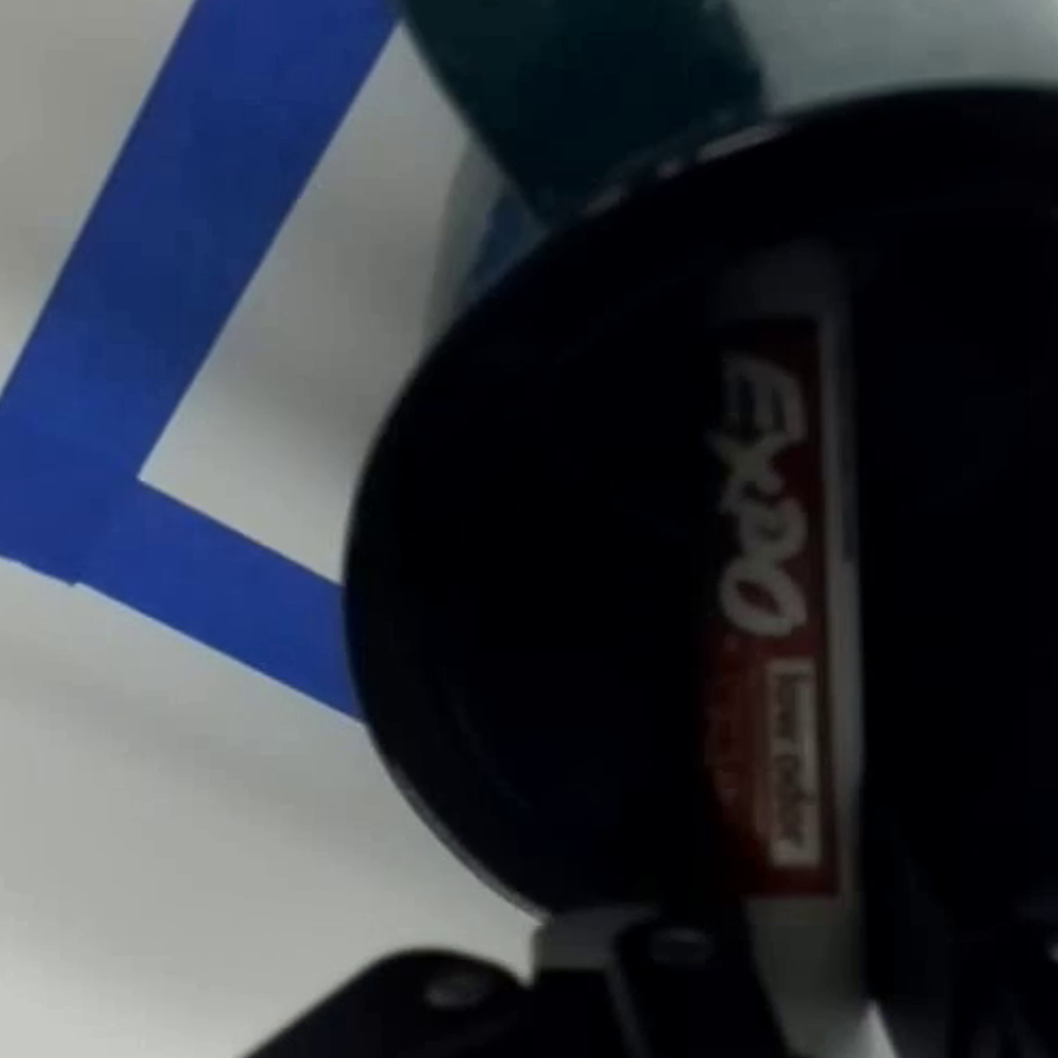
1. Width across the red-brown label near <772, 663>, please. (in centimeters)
1.2
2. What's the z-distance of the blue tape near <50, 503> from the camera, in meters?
0.250
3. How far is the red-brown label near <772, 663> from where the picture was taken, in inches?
6.4
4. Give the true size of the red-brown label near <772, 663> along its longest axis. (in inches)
2.4
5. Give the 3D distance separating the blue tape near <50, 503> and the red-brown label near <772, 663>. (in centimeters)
13.5
